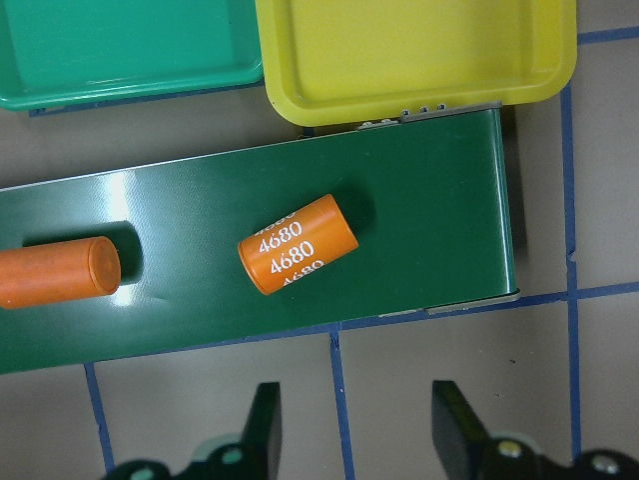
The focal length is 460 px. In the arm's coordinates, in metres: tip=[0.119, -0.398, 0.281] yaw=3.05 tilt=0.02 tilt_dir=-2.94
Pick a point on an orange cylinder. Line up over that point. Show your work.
Orange cylinder: pixel (312, 237)
Where the gripper would land: (332, 282)
Offset right in the image ≈ -0.016 m
Offset up in the image ≈ 0.041 m
Image right, in the arm's axes = (cos(yaw), sin(yaw)) = (cos(3.05), sin(3.05)) = (-0.996, 0.091)
Image up, in the arm's axes = (-sin(yaw), cos(yaw)) = (-0.091, -0.996)
Move = offset right * image right + offset up * image up = -0.016 * (-0.996, 0.091) + 0.041 * (-0.091, -0.996) = (0.012, -0.042) m
Goal = tip + move = (0.119, -0.398) + (0.012, -0.042) = (0.131, -0.440) m
Distance to move = sqrt(0.012^2 + (-0.042)^2) = 0.044 m
Already lined up (within 0.02 m)? 0.044 >= 0.02, so no
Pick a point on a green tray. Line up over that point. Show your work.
Green tray: pixel (417, 187)
Where the gripper would land: (332, 282)
Offset right in the image ≈ 0.068 m
Offset up in the image ≈ 0.075 m
Image right, in the arm's axes = (cos(yaw), sin(yaw)) = (cos(3.05), sin(3.05)) = (-0.996, 0.091)
Image up, in the arm's axes = (-sin(yaw), cos(yaw)) = (-0.091, -0.996)
Move = offset right * image right + offset up * image up = 0.068 * (-0.996, 0.091) + 0.075 * (-0.091, -0.996) = (-0.075, -0.069) m
Goal = tip + move = (0.119, -0.398) + (-0.075, -0.069) = (0.044, -0.467) m
Distance to move = sqrt((-0.075)^2 + (-0.069)^2) = 0.102 m
Already lined up (within 0.02 m)? 0.102 >= 0.02, so no
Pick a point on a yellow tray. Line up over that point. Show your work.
Yellow tray: pixel (346, 60)
Where the gripper would land: (332, 282)
Offset right in the image ≈ 0.019 m
Offset up in the image ≈ 0.190 m
Image right, in the arm's axes = (cos(yaw), sin(yaw)) = (cos(3.05), sin(3.05)) = (-0.996, 0.091)
Image up, in the arm's axes = (-sin(yaw), cos(yaw)) = (-0.091, -0.996)
Move = offset right * image right + offset up * image up = 0.019 * (-0.996, 0.091) + 0.190 * (-0.091, -0.996) = (-0.036, -0.188) m
Goal = tip + move = (0.119, -0.398) + (-0.036, -0.188) = (0.083, -0.586) m
Distance to move = sqrt((-0.036)^2 + (-0.188)^2) = 0.191 m
Already lined up (within 0.02 m)? 0.191 >= 0.02, so no
